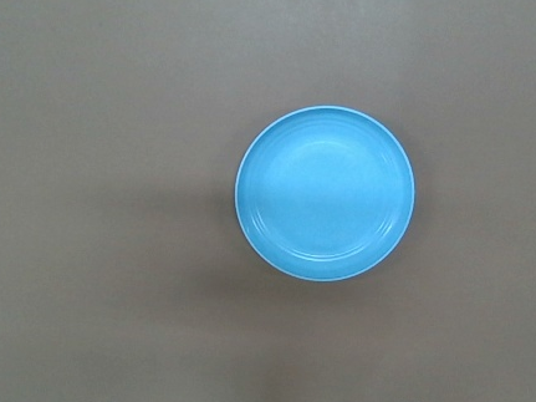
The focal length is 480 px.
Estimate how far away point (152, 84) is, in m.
0.517
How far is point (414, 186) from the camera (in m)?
0.551
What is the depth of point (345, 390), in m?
0.630
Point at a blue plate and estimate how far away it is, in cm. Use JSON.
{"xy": [325, 186], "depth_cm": 54.5}
